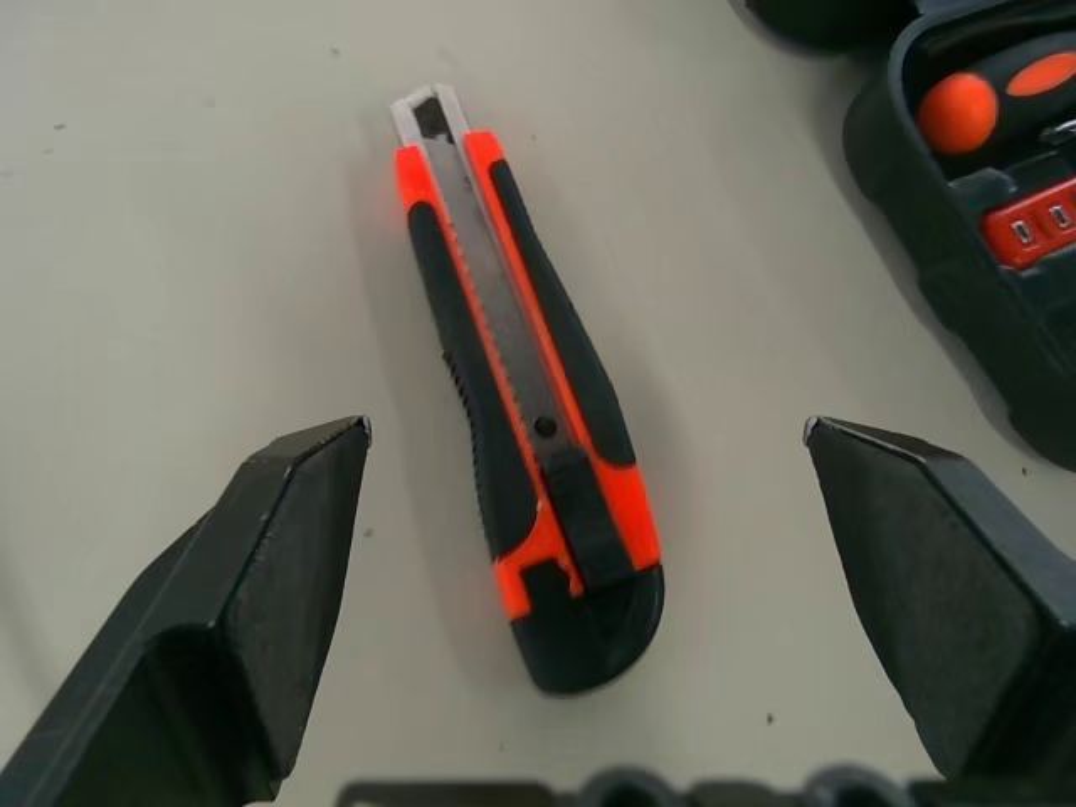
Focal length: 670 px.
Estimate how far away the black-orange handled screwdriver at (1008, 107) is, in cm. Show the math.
Physical span ≈ 2.3 cm
Endpoints: (988, 58), (1019, 134)
Span in the image = √((1019 − 988)² + (134 − 58)²) = 82 px
Depth = focal length × physical span ÷ span in the image = 670 × 2.3 ÷ 82 = 18.8 cm
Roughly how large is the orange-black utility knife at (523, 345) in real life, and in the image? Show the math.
Physical span ≈ 14.1 cm
Endpoints: (468, 126), (607, 679)
Span in the image = √((607 − 468)² + (679 − 126)²) = 570 px
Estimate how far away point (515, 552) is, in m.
0.145
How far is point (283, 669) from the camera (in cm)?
6.9
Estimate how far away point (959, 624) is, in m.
0.068
